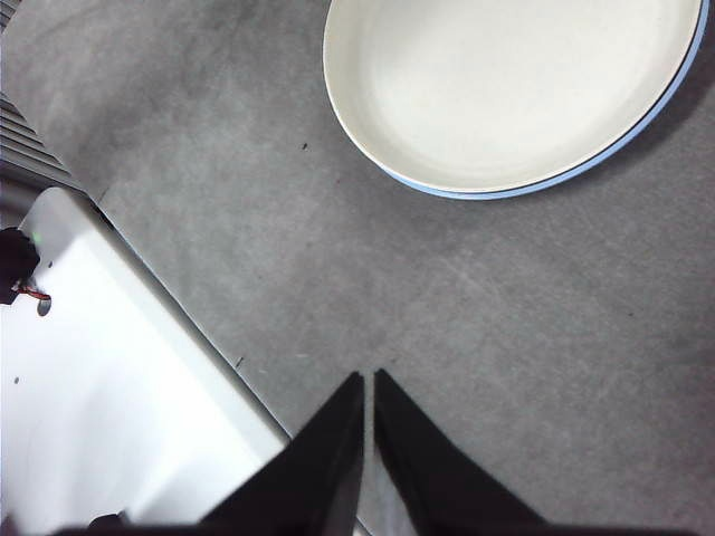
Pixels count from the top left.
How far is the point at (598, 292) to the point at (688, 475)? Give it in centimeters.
I'd say 8.9 centimeters.
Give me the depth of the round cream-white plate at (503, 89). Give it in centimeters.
Roughly 29.3 centimeters.
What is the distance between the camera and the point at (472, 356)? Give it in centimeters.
Roughly 27.6 centimeters from the viewpoint.
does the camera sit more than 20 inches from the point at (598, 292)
No
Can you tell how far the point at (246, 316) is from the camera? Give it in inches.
Approximately 13.8 inches.
